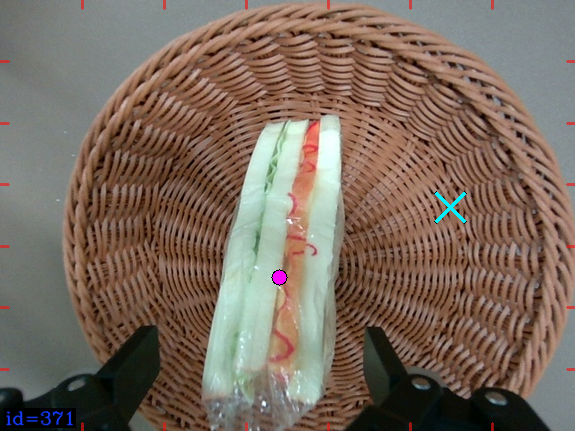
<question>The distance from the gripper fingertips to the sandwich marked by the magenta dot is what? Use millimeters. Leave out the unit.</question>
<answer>34</answer>
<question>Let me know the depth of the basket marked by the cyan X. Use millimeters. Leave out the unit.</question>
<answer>221</answer>
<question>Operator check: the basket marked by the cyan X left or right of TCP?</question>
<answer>right</answer>
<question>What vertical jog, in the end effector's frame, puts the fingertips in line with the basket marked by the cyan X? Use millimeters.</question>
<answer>up 50</answer>
